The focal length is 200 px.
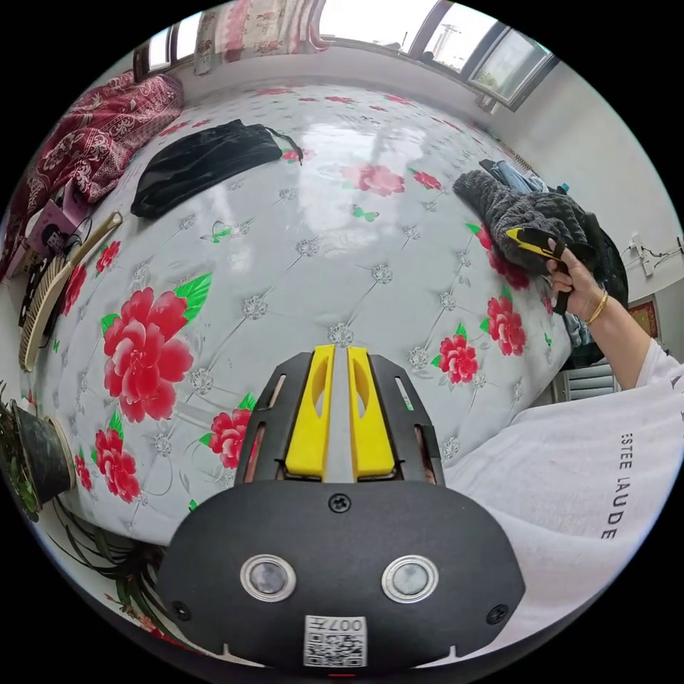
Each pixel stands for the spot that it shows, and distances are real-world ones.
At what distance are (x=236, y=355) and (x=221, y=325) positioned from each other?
4.8 centimetres

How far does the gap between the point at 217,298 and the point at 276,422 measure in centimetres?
25.7

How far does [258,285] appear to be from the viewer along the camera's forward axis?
26.6 centimetres

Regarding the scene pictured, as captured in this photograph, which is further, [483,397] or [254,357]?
[483,397]

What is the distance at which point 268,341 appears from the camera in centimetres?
25.5

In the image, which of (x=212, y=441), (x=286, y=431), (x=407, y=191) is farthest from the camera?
(x=407, y=191)

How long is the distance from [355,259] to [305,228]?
0.336 ft

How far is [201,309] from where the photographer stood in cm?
24.3

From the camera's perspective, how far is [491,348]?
0.325 m

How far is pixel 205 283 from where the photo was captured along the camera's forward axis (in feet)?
0.820

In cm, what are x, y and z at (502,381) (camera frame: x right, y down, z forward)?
(30.1, 6.6, 31.3)

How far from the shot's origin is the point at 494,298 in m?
0.355

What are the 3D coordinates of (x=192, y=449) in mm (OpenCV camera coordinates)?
(-211, 139, 204)

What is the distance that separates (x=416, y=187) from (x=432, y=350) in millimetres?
412

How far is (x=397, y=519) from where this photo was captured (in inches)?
1.63

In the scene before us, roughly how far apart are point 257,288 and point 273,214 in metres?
0.153

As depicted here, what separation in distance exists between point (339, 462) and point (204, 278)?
13.07 inches

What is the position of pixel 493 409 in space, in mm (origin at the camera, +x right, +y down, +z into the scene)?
(266, 113, 295)

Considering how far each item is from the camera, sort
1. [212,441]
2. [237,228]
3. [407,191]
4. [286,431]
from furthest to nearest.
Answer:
[407,191] > [237,228] > [212,441] > [286,431]

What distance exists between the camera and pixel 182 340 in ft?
0.750

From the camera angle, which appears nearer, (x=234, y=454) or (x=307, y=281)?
(x=234, y=454)

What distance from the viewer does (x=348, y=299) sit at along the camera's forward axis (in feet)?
0.946

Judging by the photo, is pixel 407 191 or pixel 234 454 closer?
pixel 234 454
